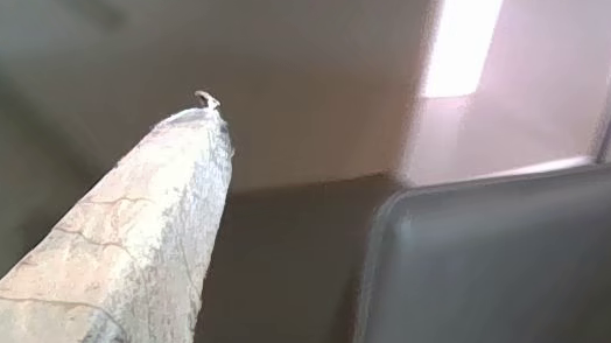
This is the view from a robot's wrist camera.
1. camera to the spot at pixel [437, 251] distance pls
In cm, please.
The depth is 32.2 cm.
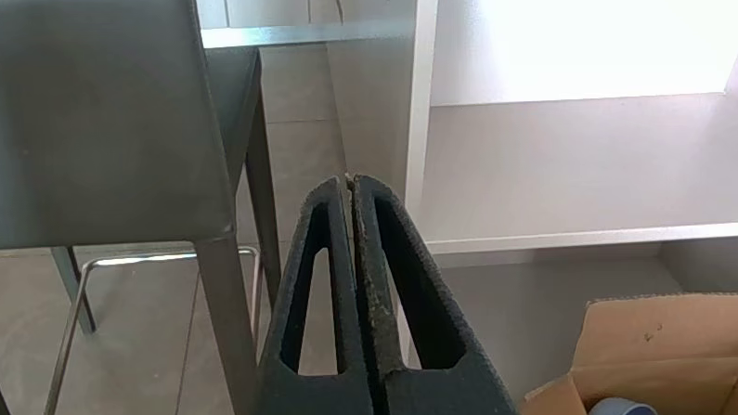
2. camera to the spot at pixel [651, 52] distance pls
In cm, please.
The depth is 89.9 cm.
